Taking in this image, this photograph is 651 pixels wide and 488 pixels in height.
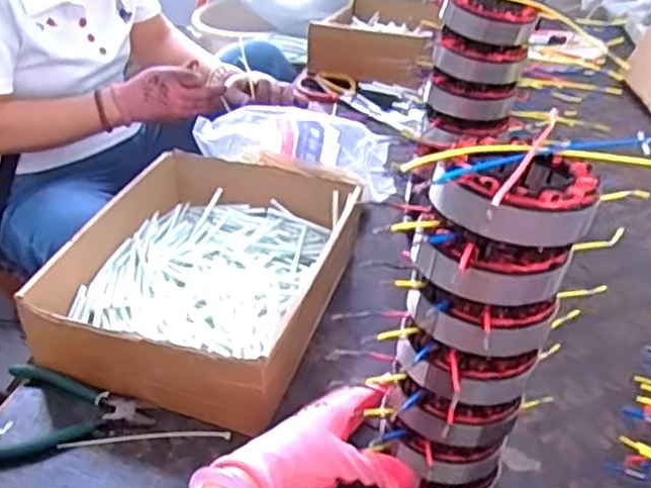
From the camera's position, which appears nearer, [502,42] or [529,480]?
[529,480]

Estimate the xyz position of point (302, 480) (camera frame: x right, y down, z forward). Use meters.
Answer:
(-0.017, 0.164, 0.474)

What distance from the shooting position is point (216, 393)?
0.558m

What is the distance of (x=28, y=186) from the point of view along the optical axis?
3.324ft

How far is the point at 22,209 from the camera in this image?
1.002 metres

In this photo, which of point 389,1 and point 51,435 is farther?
point 389,1

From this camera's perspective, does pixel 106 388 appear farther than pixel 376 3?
No

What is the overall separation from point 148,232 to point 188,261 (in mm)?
63

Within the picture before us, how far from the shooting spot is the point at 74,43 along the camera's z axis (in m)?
0.997

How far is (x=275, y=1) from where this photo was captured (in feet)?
5.071

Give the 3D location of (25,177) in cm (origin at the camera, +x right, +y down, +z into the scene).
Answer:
(-46.3, -10.5, 101.1)

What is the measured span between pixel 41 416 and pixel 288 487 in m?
0.247

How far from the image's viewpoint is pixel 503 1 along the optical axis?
28.60 inches

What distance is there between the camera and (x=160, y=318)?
64.0cm

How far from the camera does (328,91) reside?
1169 mm

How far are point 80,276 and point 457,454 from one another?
15.29 inches

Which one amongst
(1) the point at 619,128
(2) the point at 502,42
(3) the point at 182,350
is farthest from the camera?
(1) the point at 619,128

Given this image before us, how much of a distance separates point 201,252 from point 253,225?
0.069 meters

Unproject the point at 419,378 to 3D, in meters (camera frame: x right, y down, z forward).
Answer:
(0.059, 0.089, 0.467)

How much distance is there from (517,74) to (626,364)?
29.5cm

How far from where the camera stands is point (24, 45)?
0.922 m

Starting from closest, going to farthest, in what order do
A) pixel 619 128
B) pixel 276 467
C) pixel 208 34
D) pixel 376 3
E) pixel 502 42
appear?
pixel 276 467 < pixel 502 42 < pixel 619 128 < pixel 376 3 < pixel 208 34

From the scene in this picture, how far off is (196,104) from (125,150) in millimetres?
215
